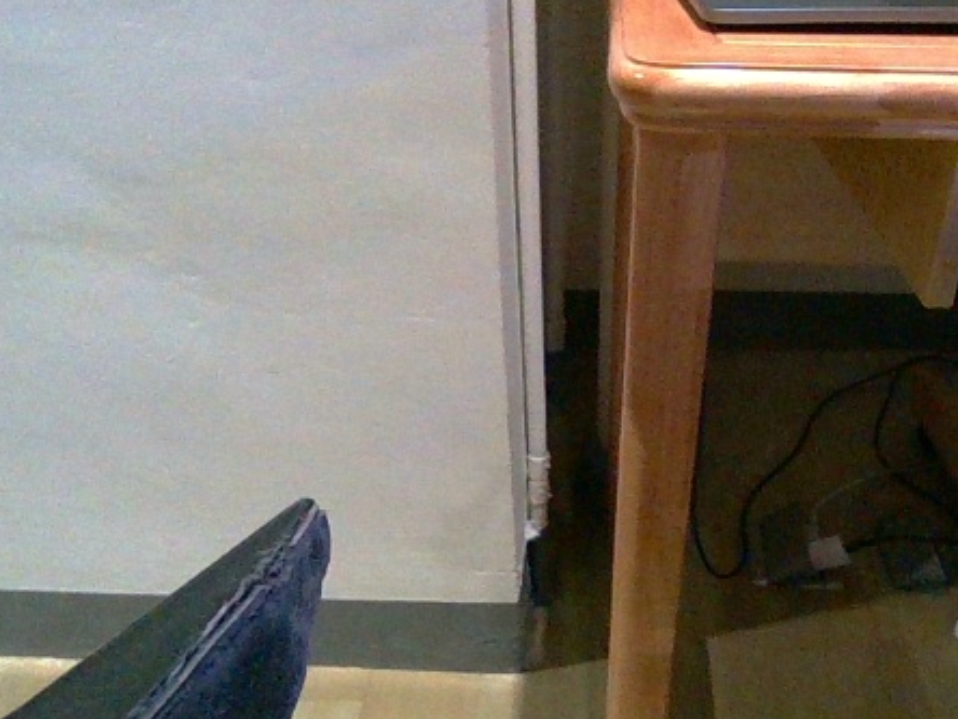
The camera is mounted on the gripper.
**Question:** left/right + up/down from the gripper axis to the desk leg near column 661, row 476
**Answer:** Right 1.1 in; down 8.2 in.

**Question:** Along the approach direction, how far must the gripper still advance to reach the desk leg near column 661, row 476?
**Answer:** Roughly 11.0 in.

